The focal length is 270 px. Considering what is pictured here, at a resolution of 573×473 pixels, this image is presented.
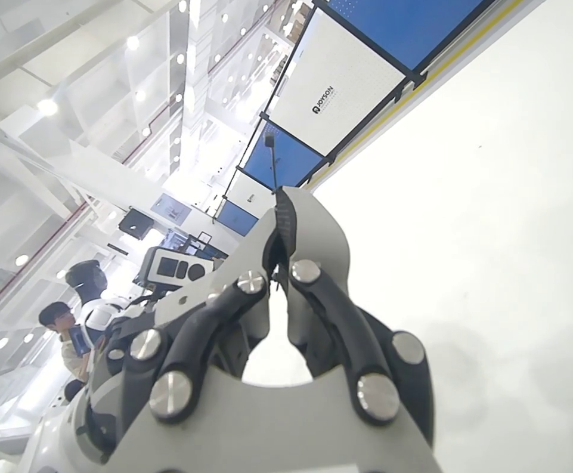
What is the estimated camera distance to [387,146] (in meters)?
0.486

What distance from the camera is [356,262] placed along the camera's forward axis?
390 mm

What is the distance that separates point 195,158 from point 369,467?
237.47 inches

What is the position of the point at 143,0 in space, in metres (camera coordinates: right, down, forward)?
(-1.776, -2.954, 3.065)

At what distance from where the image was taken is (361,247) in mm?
399

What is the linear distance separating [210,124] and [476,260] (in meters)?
6.080

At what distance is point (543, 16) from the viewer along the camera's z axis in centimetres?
27.3

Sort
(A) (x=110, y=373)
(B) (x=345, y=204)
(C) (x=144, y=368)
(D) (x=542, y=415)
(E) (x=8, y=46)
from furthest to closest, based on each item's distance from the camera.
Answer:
(E) (x=8, y=46)
(B) (x=345, y=204)
(A) (x=110, y=373)
(D) (x=542, y=415)
(C) (x=144, y=368)

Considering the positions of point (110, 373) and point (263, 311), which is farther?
point (110, 373)

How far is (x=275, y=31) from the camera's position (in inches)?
203.99

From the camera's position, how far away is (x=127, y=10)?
9.808 ft

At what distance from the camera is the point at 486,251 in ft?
0.699

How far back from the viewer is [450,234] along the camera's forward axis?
0.257 metres

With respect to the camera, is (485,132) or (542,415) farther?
(485,132)

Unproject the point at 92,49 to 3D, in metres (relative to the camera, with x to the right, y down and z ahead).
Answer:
(-2.145, -2.091, 2.823)

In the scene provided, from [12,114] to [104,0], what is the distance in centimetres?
171.7

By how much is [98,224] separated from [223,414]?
216.73 inches
